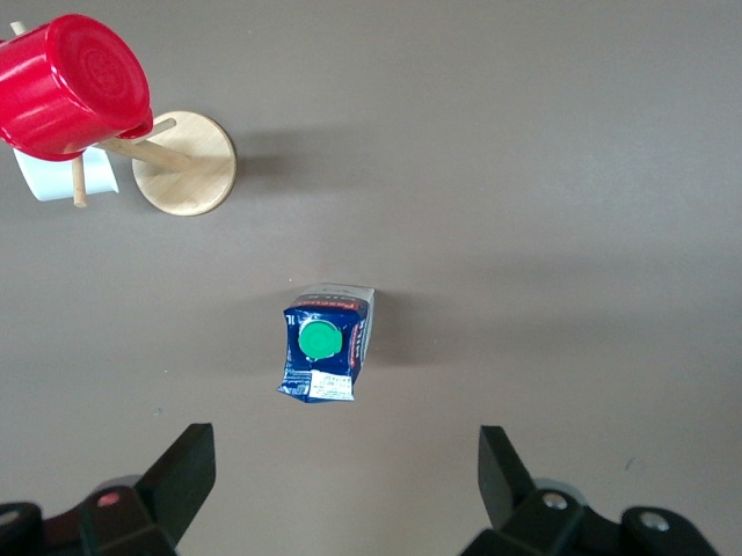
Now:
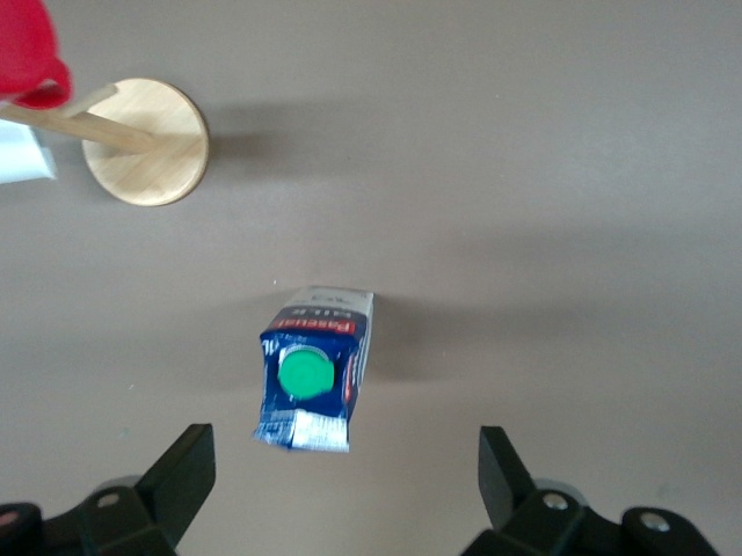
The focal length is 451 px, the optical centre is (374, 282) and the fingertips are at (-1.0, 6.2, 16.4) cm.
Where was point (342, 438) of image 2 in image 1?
[348, 392]
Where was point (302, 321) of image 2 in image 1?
[316, 302]
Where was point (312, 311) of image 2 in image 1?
[323, 296]
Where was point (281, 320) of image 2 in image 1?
[299, 301]
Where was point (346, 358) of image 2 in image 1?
[351, 328]
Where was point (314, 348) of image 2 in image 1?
[326, 321]
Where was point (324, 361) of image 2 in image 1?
[334, 331]
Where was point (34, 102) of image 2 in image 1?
[127, 135]
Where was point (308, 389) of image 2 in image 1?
[322, 352]
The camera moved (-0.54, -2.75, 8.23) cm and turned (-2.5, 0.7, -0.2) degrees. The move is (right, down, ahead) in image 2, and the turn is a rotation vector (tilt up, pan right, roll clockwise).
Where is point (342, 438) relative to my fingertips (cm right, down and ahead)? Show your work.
Match in image 1: (348, 392)
Lens distortion: small
Without the rotation = (348, 392) rotated by (2.5, -0.7, 0.2) degrees = (342, 371)
Shift in y = 371 − 438 = -67 px
Pixels from centre = 371 − 282 = 89 px
Depth = (focal length × move down − pixels from centre × move ahead) ÷ shift = (451 × (-2.75) − 89 × 8.23) ÷ (-67) = (-1240.25 − 732.47) ÷ (-67) = -1972.72 ÷ (-67) = 29.4 cm
Right of the camera = (x − centre x) × depth ÷ focal length = (342 − 374) × 29.4 ÷ 451 = -2.1 cm
Down from the camera = (y − centre y) × depth ÷ focal length = (438 − 282) × 29.4 ÷ 451 = 10.2 cm
Offset = (right, down, depth) − fingertips = (-2.1, 10.2, 29.4) − (-1.0, 6.2, 16.4) = (-1.1, 4.0, 13.0) cm
If I closed now, would that point be between the fingertips? no
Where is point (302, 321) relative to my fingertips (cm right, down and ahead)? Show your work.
Match in image 1: (316, 302)
Lens distortion: small
Without the rotation = (316, 302) rotated by (2.5, -0.7, 0.2) degrees = (310, 282)
Shift in y = 282 − 321 = -39 px
Pixels from centre = 282 − 282 = 0 px
Depth = (focal length × move down − pixels from centre × move ahead) ÷ shift = (451 × (-2.75) − 0 × 8.23) ÷ (-39) = (-1240.25 − 0) ÷ (-39) = -1240.25 ÷ (-39) = 31.8 cm
Right of the camera = (x − centre x) × depth ÷ focal length = (302 − 374) × 31.8 ÷ 451 = -5.1 cm
Down from the camera = (y − centre y) × depth ÷ focal length = (321 − 282) × 31.8 ÷ 451 = 2.7 cm
Offset = (right, down, depth) − fingertips = (-5.1, 2.7, 31.8) − (-1.0, 6.2, 16.4) = (-4.1, -3.5, 15.4) cm
If I closed now, would that point be between the fingertips? no
